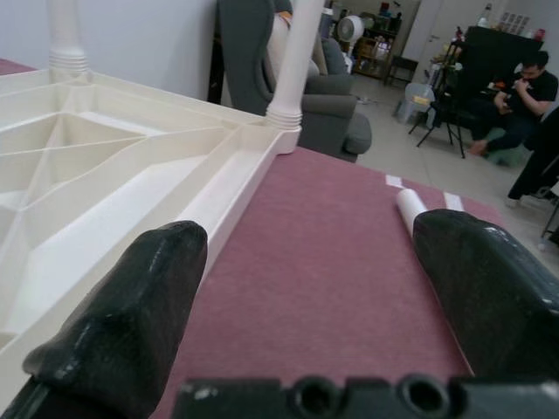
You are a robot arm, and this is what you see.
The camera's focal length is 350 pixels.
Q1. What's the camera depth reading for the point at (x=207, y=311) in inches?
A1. I'd say 9.5 inches.

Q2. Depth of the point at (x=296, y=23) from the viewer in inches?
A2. Around 16.3 inches.

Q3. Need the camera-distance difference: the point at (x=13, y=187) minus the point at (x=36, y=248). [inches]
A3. The gap is 1.7 inches.

